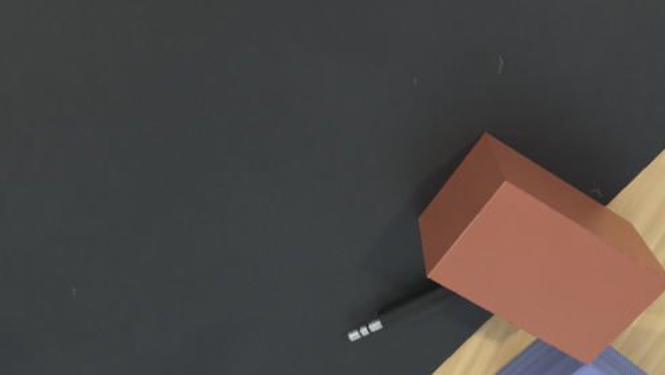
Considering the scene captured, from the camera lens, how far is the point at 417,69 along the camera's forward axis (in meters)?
0.202

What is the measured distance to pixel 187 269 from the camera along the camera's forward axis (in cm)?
23.8

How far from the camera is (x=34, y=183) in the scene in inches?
8.87

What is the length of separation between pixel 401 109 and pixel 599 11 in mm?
63

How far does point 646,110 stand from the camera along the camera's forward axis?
205 millimetres

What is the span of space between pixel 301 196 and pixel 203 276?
48mm

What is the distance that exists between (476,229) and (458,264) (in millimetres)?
12

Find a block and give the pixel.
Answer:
[538, 252]

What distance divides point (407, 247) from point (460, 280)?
0.128ft

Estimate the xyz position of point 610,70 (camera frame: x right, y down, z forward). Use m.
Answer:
(0.083, -0.035, 0.200)

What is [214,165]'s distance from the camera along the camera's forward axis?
220mm

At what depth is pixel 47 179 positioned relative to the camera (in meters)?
0.224

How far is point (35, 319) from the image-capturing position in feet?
0.821

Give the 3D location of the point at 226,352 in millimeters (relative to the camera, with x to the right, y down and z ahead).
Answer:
(-40, 62, 254)

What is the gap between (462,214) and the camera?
0.193 m
